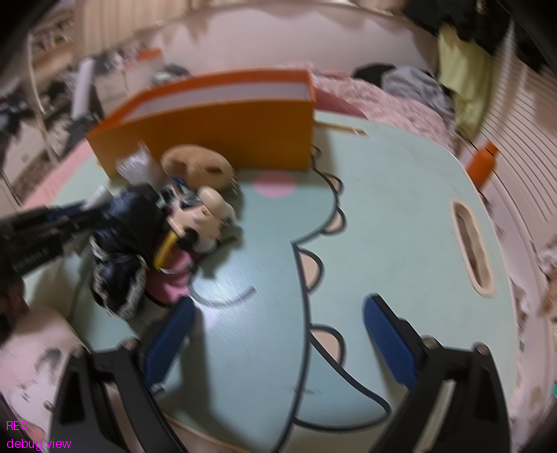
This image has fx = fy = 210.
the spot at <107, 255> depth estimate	105 mm
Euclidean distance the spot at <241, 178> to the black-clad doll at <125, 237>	108 mm
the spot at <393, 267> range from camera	131 mm
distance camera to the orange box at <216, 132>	156 mm
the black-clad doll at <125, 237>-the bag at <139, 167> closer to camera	the black-clad doll
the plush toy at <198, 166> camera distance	138 mm
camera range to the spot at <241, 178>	181 mm
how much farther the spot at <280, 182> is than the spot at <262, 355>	71 mm
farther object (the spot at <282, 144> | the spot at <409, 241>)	the spot at <282, 144>
